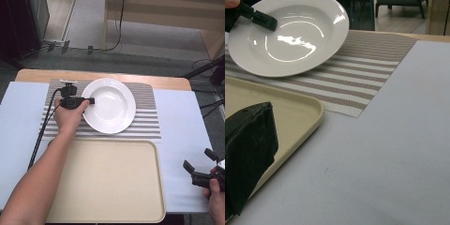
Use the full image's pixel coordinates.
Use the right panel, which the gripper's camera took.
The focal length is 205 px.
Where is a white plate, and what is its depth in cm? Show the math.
Pixel: (288, 37)
Endpoints: (228, 38), (345, 38)
Span in pixels = 345 - 228 = 117 px
True span ≈ 20.9 cm
Distance from the camera = focal length × true span / span in pixels = 205 × 20.9 / 117 = 36.6 cm
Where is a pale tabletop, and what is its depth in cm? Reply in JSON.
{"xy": [445, 116], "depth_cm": 22.0}
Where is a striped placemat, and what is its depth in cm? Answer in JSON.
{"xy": [361, 70], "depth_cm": 32.5}
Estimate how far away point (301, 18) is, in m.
0.391
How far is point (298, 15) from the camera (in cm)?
39.2
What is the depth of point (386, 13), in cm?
356.8
